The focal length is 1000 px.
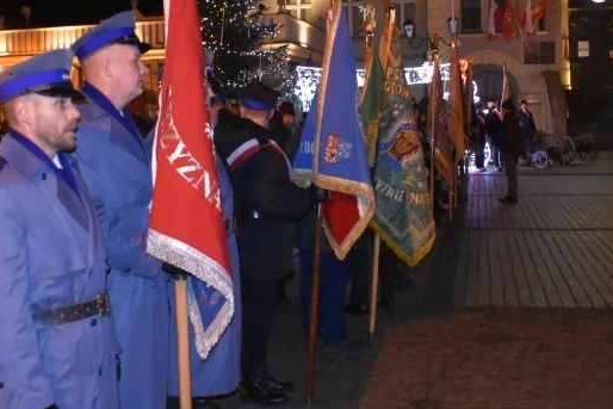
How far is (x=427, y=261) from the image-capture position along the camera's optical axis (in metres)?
12.7

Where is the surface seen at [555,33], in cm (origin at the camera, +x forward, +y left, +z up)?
(3856, -959, 658)

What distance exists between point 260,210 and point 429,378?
1892mm

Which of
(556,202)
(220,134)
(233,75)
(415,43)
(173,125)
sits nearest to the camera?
(173,125)

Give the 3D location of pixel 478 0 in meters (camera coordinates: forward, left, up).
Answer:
(39.53, -6.83, 8.08)

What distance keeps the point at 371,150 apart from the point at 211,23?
19.0m

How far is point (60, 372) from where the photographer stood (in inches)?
144

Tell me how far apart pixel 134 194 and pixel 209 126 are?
490 millimetres

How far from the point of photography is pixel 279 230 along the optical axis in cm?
674

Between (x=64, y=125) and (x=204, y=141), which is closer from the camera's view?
(x=64, y=125)

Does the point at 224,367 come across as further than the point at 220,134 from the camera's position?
No

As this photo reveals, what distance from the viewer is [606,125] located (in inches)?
1441

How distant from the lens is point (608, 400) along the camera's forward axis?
6.66 metres

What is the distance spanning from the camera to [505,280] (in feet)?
36.4

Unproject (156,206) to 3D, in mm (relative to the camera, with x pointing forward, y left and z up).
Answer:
(4617, 689, -10)

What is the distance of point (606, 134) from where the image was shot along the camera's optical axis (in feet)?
119

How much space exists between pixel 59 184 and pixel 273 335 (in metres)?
5.30

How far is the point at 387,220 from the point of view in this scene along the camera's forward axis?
30.0 ft

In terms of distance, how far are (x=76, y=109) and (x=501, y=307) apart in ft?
20.7

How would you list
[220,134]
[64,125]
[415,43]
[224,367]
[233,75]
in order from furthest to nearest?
[415,43] > [233,75] > [220,134] > [224,367] > [64,125]

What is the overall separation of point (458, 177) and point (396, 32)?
10126mm

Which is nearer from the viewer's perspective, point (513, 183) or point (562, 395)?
point (562, 395)

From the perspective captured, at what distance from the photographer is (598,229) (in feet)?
49.3
